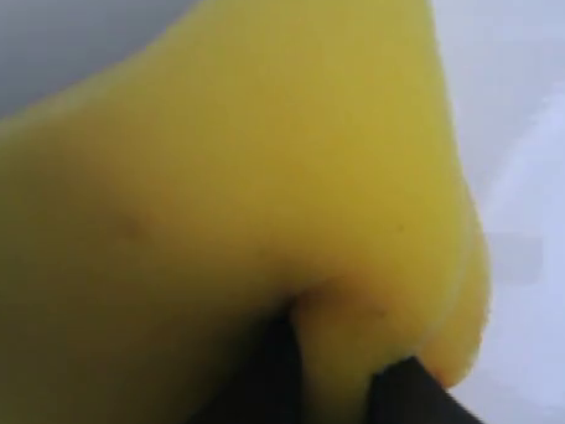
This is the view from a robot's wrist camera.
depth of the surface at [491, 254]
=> 0.151 metres
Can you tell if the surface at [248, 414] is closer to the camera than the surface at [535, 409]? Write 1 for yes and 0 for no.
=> 1
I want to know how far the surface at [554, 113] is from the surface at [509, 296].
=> 0.047 metres
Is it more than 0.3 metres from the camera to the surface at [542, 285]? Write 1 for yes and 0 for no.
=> 0
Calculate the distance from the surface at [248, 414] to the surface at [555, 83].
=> 0.108 metres
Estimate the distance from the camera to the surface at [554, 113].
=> 0.142 metres
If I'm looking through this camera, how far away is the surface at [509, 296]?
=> 0.153 metres
